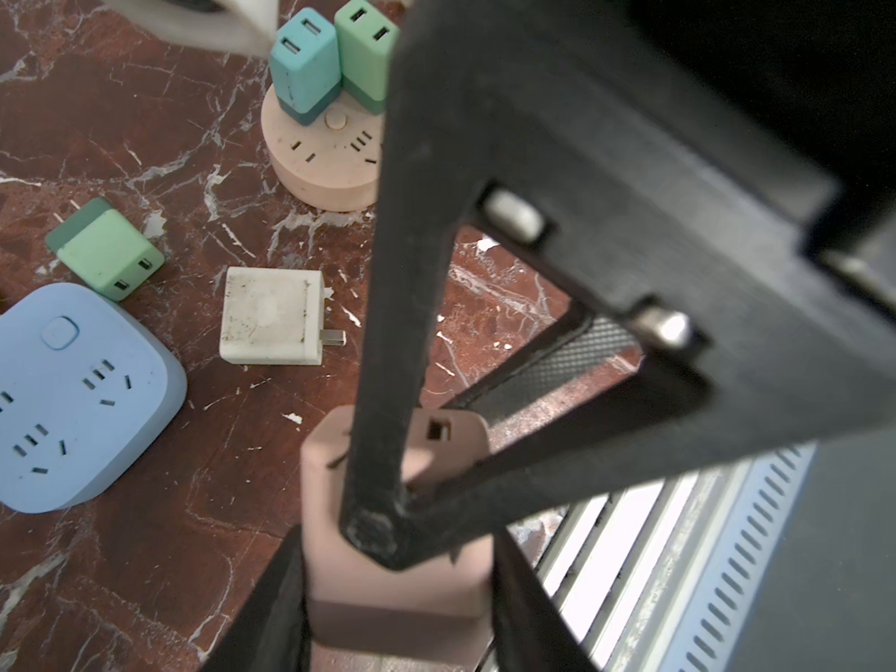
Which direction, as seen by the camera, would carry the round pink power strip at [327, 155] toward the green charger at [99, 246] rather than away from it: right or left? left
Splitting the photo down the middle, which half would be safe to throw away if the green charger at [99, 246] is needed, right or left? right
